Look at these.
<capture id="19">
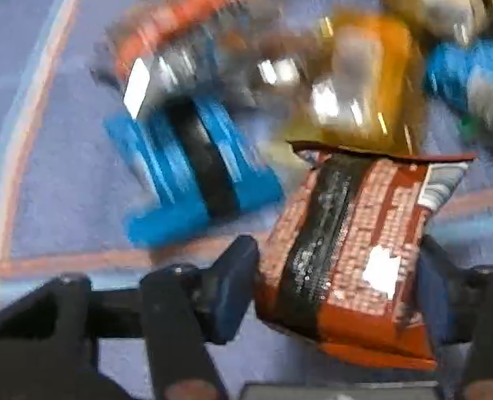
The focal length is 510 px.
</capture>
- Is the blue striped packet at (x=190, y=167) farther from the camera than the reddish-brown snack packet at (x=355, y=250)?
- Yep
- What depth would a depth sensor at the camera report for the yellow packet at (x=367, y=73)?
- Looks like 210 mm.
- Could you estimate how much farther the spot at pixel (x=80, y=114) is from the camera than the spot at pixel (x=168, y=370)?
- The spot at pixel (x=80, y=114) sits 222 mm further back.
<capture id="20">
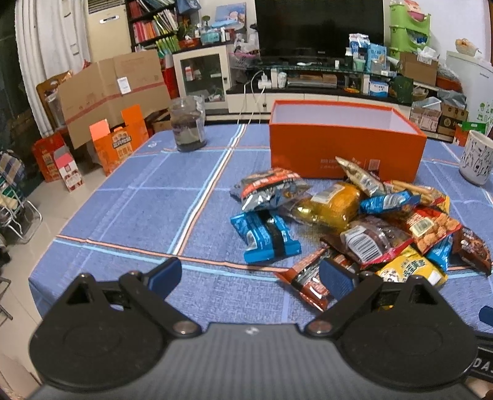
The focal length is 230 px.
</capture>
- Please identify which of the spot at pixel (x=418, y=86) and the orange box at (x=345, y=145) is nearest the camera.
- It looks like the orange box at (x=345, y=145) is nearer.
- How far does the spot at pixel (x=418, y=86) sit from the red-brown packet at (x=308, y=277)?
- Estimated: 1774 mm.
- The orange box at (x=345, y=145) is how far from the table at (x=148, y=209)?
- roughly 344 mm
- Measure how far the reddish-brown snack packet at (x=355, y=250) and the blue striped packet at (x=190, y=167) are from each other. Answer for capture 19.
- About 106 mm, straight-line.
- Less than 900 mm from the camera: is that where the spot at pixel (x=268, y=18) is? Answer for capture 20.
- Nope
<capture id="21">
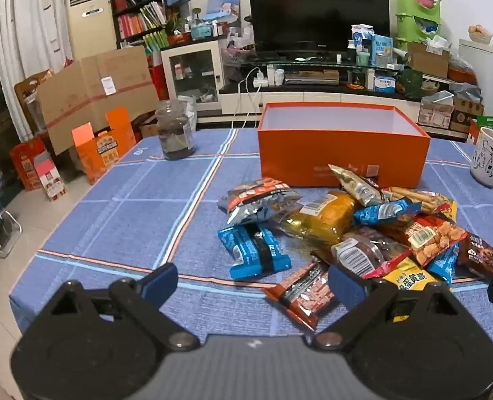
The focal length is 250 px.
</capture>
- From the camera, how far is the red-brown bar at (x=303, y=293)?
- It's 227 mm away.
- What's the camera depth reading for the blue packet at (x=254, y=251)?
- Its depth is about 277 mm.
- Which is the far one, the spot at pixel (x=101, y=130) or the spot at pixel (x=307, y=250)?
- The spot at pixel (x=101, y=130) is deeper.
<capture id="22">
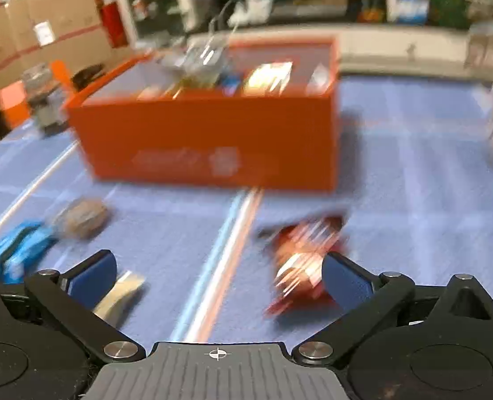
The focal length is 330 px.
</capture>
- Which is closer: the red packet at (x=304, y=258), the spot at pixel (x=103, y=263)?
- The spot at pixel (x=103, y=263) is the nearer one.
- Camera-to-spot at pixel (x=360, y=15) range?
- About 1261 mm from the camera.
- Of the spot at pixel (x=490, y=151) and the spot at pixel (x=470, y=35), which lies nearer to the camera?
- Should be the spot at pixel (x=490, y=151).
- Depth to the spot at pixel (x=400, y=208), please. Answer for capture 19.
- Roughly 141 mm from the viewpoint.
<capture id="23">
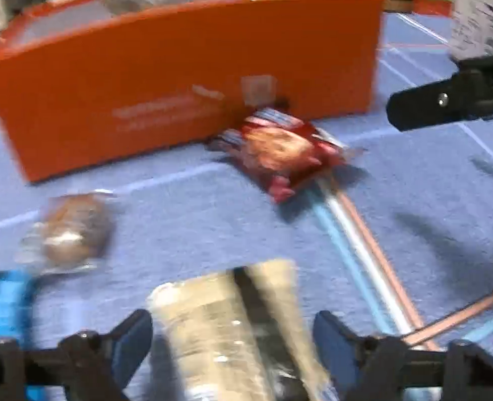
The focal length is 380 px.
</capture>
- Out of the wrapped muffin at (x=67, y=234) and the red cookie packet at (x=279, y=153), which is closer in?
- The wrapped muffin is closer.
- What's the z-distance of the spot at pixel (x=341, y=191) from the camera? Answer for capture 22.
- About 294 mm from the camera.
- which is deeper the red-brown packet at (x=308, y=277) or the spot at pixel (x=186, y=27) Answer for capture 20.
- It would be the spot at pixel (x=186, y=27).
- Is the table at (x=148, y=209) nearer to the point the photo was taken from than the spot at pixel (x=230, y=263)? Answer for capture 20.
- Nope
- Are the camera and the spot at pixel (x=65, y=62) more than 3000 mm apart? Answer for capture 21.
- Nope
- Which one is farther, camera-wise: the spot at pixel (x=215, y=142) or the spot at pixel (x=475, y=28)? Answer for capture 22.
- The spot at pixel (x=475, y=28), it's more distant.
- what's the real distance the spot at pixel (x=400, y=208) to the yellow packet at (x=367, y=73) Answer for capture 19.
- Approximately 91 mm.
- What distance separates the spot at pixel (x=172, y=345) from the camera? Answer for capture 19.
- About 80 mm.
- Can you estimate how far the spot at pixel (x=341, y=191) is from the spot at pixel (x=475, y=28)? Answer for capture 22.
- About 1410 mm apart.
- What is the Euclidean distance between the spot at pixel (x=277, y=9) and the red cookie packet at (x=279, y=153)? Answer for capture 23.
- About 94 mm.
